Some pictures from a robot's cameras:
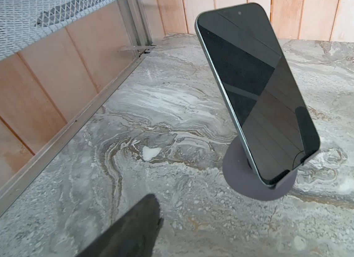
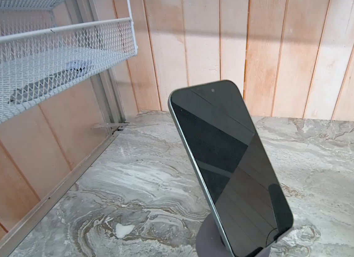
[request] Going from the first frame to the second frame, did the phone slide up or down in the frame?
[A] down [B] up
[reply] [A] down
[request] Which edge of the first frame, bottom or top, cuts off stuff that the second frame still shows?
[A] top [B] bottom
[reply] [A] top
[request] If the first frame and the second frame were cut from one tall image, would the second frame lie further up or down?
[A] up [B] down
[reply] [A] up
